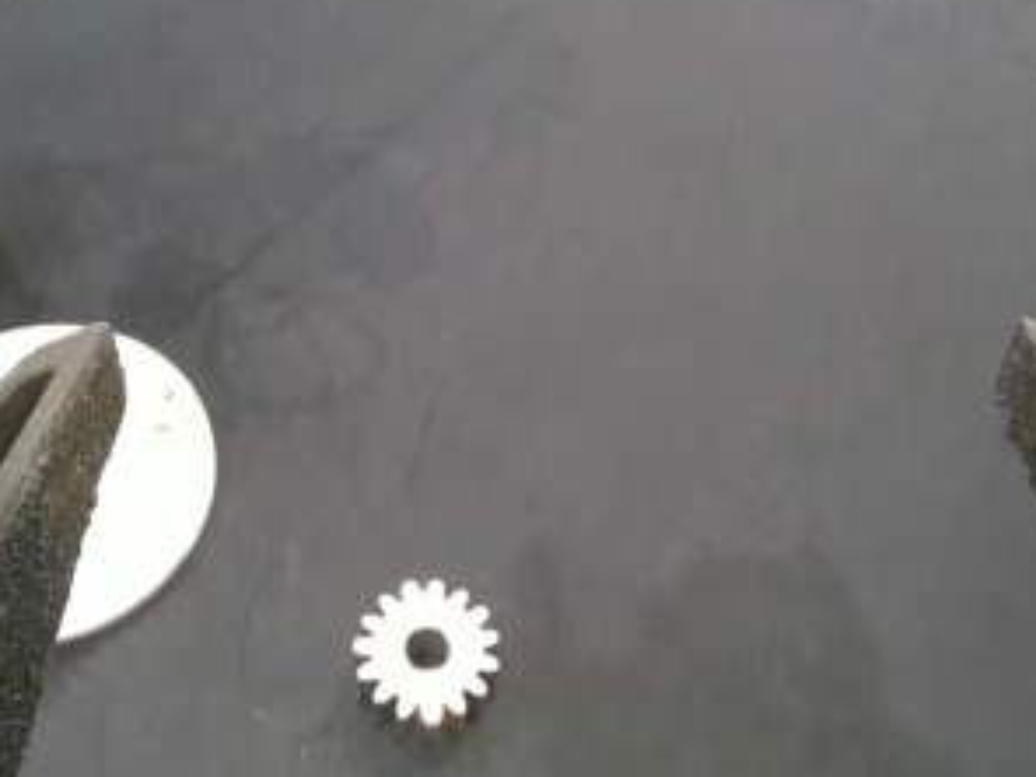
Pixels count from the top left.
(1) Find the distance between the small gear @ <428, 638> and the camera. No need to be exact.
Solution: 0.41 meters
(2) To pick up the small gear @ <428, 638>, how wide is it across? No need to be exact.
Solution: 0.05 meters
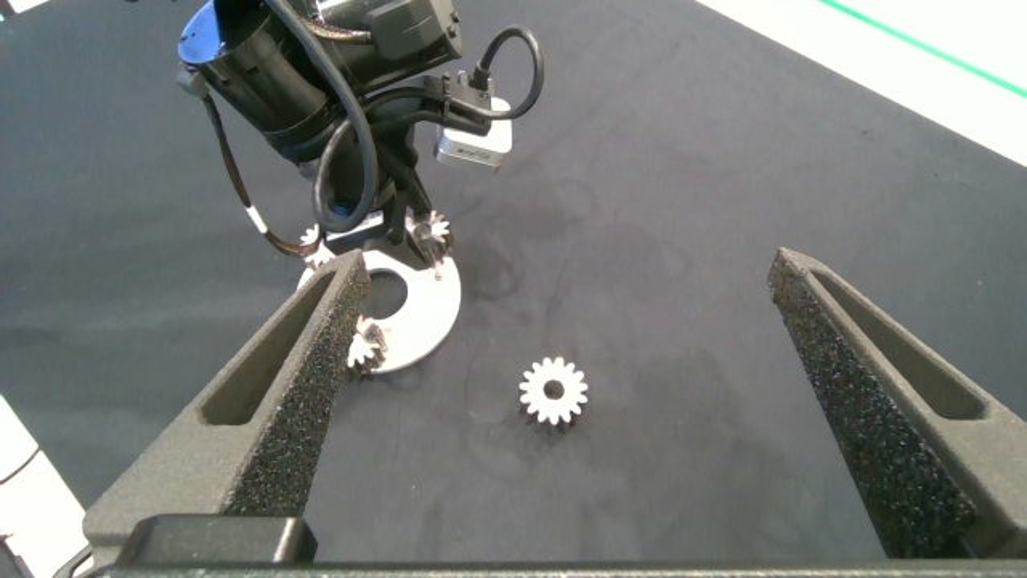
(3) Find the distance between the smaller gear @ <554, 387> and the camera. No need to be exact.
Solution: 0.40 meters
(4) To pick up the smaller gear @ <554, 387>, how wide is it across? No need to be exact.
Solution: 0.04 meters
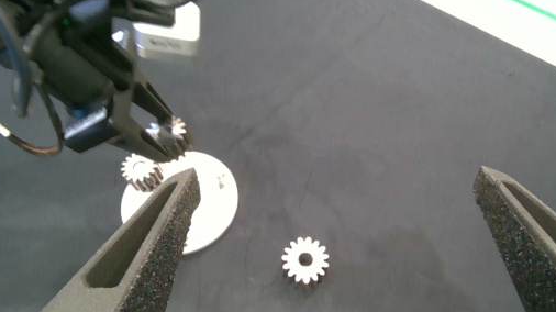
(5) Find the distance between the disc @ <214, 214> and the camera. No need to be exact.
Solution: 0.42 meters
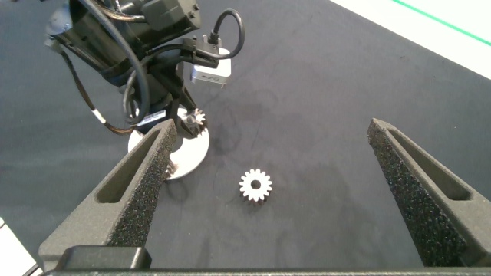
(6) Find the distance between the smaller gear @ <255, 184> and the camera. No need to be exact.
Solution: 0.40 meters
